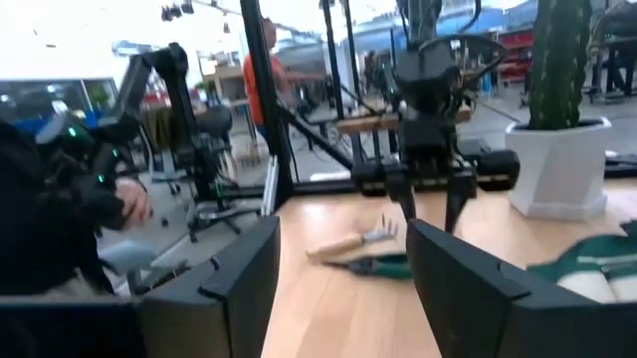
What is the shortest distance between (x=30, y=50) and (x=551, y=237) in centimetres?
465.3

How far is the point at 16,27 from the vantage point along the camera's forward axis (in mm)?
3284

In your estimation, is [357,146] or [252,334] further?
[357,146]

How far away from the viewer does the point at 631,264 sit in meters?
0.224

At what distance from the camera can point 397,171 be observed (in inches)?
15.98

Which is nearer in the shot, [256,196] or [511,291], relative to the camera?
[511,291]

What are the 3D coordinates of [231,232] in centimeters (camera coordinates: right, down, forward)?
(-74.0, 47.7, 280.1)

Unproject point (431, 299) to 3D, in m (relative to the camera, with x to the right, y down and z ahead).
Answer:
(0.031, 0.034, 0.088)

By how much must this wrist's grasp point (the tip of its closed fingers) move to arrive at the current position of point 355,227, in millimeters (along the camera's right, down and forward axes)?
(61, 73, 482)

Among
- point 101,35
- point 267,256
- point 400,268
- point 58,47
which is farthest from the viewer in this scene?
point 101,35

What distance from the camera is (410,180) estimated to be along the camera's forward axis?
39.9cm

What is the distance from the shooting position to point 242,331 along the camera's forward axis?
0.069 metres

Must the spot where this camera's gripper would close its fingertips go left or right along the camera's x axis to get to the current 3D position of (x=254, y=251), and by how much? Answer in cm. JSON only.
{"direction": "left", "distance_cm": 2.6}

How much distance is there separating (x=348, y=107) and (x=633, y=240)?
2.217 m

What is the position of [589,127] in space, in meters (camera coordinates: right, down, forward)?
(0.384, -0.070, 0.449)

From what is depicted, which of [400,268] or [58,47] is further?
[58,47]

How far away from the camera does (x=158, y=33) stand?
4320 mm

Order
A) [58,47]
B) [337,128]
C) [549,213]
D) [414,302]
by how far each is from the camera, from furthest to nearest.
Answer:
1. [58,47]
2. [337,128]
3. [549,213]
4. [414,302]

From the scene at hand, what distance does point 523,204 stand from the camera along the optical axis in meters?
0.528

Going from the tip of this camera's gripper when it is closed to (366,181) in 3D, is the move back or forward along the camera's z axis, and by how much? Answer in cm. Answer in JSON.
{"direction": "forward", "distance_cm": 31.8}

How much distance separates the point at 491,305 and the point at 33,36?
15.553ft

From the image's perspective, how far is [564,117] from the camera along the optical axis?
475mm

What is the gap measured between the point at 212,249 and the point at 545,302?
8.800ft

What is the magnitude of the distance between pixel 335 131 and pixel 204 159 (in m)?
1.412

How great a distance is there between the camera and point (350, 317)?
14.52 inches

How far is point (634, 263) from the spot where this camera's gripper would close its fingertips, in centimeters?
24.4

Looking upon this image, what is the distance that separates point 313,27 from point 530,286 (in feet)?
14.597
